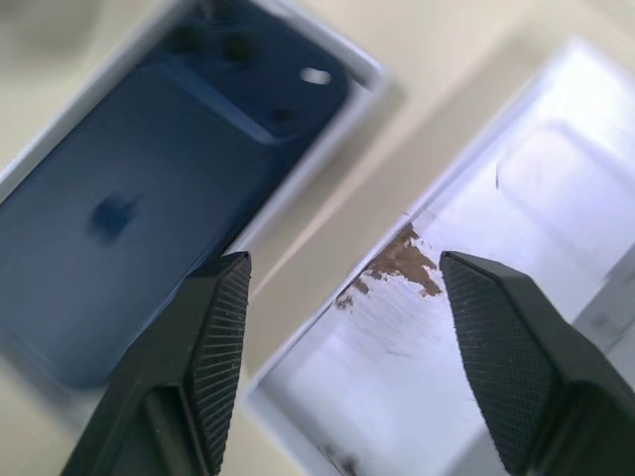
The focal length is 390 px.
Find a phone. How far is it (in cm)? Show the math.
Location: (69, 275)
Endpoints: (82, 120), (224, 248)
Size in the image = √((224 − 82)² + (248 − 120)²) = 191 px
Physical size ≈ 7.8 cm
Distance = focal length × physical size / size in the image = 390 × 7.8 / 191 = 15.9 cm
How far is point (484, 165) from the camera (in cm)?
17.2
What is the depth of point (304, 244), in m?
0.17
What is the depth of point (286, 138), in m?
0.16
